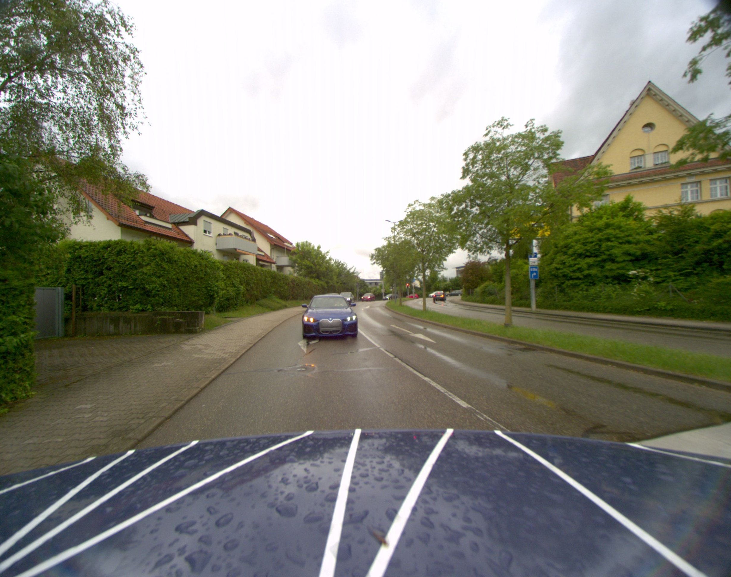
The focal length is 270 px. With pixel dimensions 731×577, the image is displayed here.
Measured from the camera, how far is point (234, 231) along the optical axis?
29541 millimetres

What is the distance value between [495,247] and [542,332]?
585cm

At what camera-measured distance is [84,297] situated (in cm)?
1081

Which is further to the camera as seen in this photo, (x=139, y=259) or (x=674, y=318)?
(x=674, y=318)

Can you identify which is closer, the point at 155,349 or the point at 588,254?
the point at 155,349

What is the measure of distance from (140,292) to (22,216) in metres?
7.10

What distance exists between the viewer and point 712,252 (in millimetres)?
13210

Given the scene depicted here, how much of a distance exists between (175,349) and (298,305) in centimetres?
2137

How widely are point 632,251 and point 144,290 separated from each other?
2440cm

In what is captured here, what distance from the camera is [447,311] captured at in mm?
24990

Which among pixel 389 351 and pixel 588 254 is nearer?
pixel 389 351

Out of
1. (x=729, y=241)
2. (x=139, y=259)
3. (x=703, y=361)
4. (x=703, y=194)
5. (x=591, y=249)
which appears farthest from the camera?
(x=703, y=194)

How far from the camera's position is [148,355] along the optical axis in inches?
266

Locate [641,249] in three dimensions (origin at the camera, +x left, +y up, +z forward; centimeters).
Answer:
(-1678, 234, 1703)

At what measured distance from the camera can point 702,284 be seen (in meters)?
13.6

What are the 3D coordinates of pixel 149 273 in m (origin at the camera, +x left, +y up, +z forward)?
(7.79, 0.55, 9.62)

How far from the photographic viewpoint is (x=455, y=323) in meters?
12.9

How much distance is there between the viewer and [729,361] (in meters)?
6.84

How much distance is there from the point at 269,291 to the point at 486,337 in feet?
64.1

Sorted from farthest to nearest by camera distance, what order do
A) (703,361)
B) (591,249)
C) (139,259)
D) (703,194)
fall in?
(703,194) > (591,249) > (139,259) > (703,361)

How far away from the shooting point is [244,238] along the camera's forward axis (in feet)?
91.2

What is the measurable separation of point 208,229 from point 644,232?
34.1 metres

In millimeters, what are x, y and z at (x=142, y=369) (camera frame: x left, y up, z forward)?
(4824, -1740, 5718)
